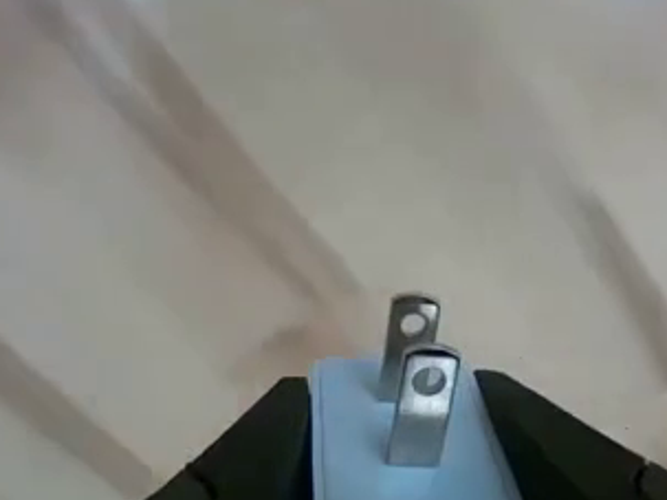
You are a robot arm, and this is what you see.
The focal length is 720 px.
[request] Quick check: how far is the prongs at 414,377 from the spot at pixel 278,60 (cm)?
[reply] ~13.5 centimetres
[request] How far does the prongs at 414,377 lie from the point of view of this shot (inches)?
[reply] ~3.3 inches
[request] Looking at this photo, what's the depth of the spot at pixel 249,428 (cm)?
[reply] ~8.4 centimetres
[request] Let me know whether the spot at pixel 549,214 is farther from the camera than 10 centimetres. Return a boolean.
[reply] true
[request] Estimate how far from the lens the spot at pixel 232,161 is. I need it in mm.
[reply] ~209 millimetres
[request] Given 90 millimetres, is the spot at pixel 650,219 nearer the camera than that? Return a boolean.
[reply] false
